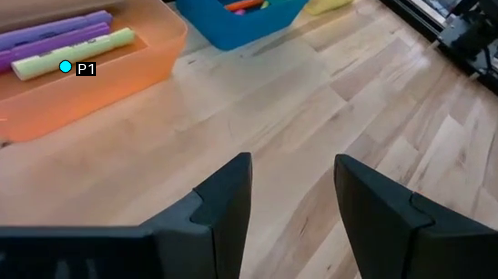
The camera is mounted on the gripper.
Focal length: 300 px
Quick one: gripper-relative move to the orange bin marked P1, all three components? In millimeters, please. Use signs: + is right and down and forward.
[-222, -3, +202]
